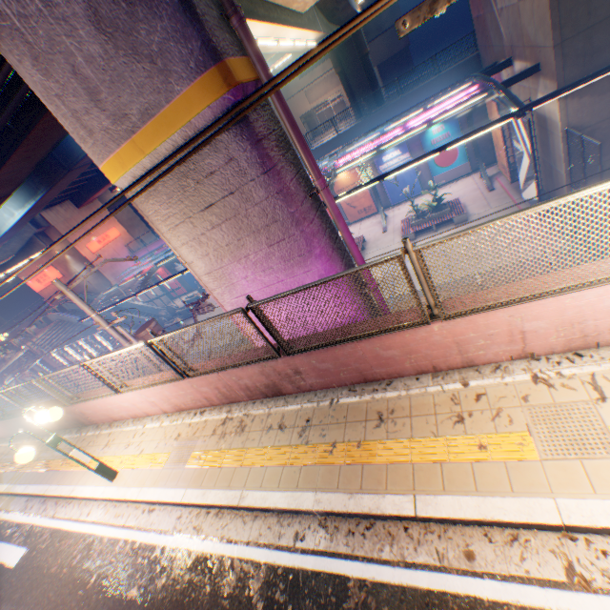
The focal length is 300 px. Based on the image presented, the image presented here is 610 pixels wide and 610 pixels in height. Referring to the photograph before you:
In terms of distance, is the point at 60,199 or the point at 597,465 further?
the point at 60,199

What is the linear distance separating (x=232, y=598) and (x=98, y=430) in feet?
24.0

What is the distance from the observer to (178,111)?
4660 mm

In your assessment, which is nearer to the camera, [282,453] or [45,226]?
[282,453]

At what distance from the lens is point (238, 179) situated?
5.20m

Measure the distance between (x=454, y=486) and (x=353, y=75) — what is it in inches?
1348

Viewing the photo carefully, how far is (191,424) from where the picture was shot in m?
7.04

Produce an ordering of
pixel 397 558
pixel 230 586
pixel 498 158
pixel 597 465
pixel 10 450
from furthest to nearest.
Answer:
pixel 498 158, pixel 10 450, pixel 230 586, pixel 397 558, pixel 597 465

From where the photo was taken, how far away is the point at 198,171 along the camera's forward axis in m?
5.26

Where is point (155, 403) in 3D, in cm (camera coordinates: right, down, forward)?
(-373, 247, 763)

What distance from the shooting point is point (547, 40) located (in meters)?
10.1

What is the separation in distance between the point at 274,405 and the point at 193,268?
11.4ft

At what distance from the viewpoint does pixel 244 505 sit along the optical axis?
475 centimetres

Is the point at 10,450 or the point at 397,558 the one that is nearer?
the point at 397,558

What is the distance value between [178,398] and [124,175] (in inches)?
192

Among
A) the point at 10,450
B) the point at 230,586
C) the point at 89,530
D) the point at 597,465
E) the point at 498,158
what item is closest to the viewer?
the point at 597,465

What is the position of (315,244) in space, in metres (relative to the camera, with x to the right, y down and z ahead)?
(0.19, -1.15, 5.78)

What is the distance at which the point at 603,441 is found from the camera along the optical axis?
3.18m

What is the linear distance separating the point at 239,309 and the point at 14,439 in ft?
45.9

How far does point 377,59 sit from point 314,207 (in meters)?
41.5

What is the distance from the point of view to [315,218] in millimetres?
5863

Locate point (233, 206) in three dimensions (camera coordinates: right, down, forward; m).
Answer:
(-1.31, -1.79, 5.55)

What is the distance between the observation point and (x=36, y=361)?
3041cm
